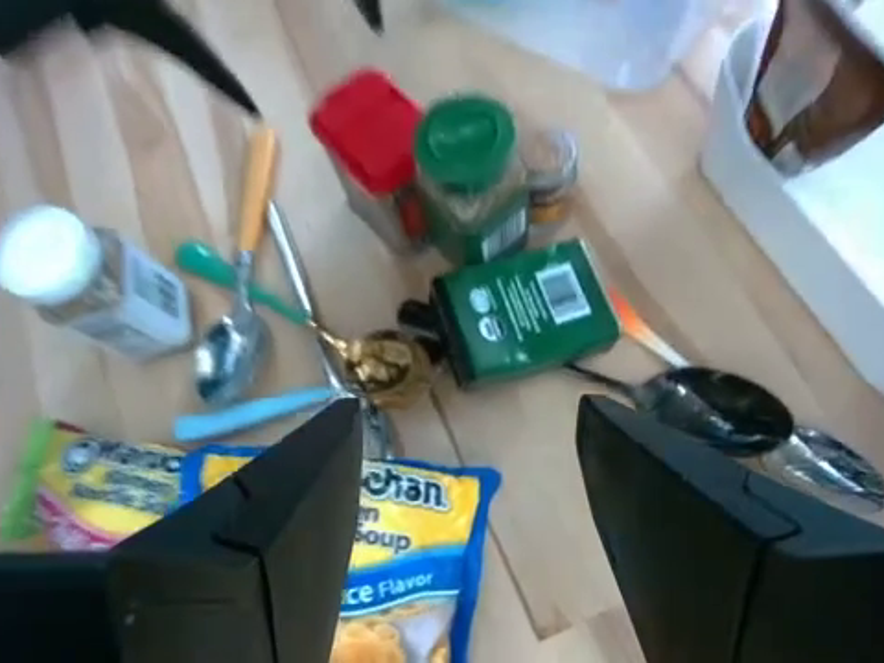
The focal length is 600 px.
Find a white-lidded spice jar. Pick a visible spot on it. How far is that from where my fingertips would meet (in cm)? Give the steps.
Where the fingertips would meet: pixel (485, 429), depth ≈ 10.9 cm
White-lidded spice jar: pixel (100, 288), depth ≈ 28.3 cm
Ahead = object depth − fingertip depth = 28.3 − 10.9 = 17.4 cm
Right of the fingertips ≈ -16.5 cm
Down from the fingertips ≈ -3.7 cm
Straight-line distance = √(ahead² + right² + down²) = √(17.4² + (-16.5)² + (-3.7)²) = 24.3 cm
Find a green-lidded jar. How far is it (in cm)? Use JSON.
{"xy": [472, 181], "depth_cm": 24.8}
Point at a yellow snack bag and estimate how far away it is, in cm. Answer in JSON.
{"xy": [415, 571], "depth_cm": 26.4}
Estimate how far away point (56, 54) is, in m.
0.470
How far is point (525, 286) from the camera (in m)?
0.303
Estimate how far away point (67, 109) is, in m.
0.446
